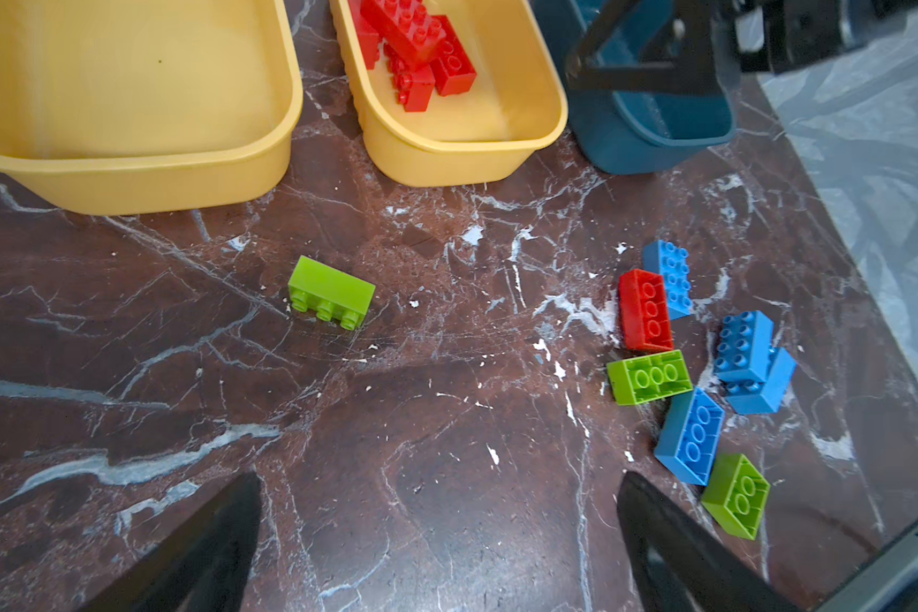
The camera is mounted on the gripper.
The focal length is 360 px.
(1) To bring the red lego located at (642, 287) to the green lego located at (328, 292), is the motion to the right or to the left in the image?
Solution: left
(2) To line up sideways with the blue brick located at (688, 441), should the gripper move to the left or to the right?
Solution: right
(3) Should the gripper translate right or left in the image frame to increase separation from the green brick located at (652, 376)?
Solution: left
(4) To be placed on the blue brick located at (688, 441), does the red lego located at (642, 287) have to go down or up in the frame?
Solution: down
(5) To end up at the green lego located at (328, 292), does the red lego located at (642, 287) have to move farther from the camera or closer to it?
Solution: closer
